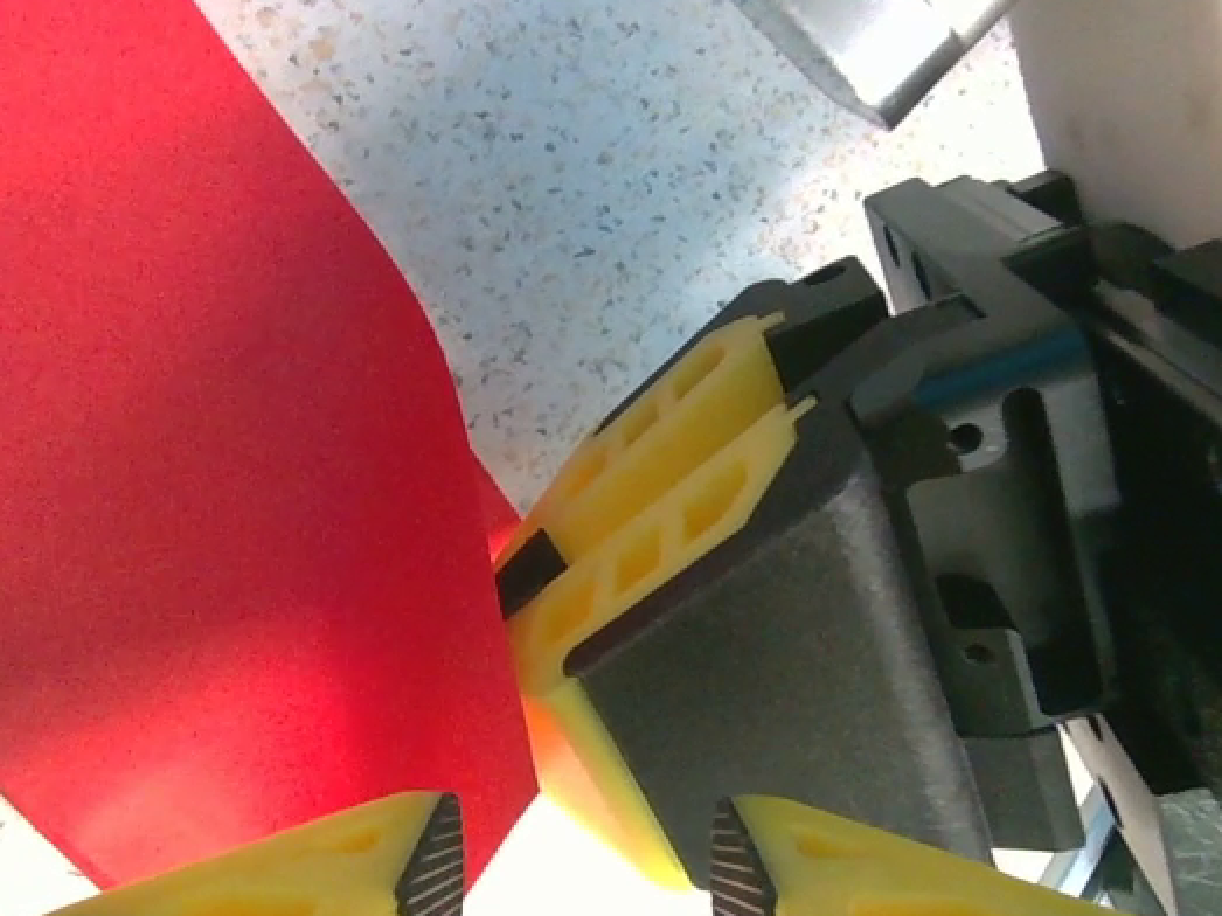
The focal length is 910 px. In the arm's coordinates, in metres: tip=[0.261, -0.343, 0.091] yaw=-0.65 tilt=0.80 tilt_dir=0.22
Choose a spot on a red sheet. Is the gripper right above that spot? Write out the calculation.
Red sheet: at (108, 414)
Spot straight below the gripper: (339, 742)
Error right in the picture ≈ -0.040 m
Error up in the picture ≈ 0.054 m
Picture right, in the arm's axes = (cos(yaw), sin(yaw)) = (cos(-0.65), sin(-0.65)) = (0.796, -0.605)
Picture up, in the arm's axes = (-sin(yaw), cos(yaw)) = (0.605, 0.796)
Move = error right * picture right + error up * picture up = -0.040 * (0.796, -0.605) + 0.054 * (0.605, 0.796) = (0.001, 0.067) m
New position = tip + move = (0.261, -0.343) + (0.001, 0.067) = (0.262, -0.276) m
Length of the move = sqrt(0.001^2 + 0.067^2) = 0.067 m
Lined up (within 0.02 m)? 0.067 >= 0.02, so no
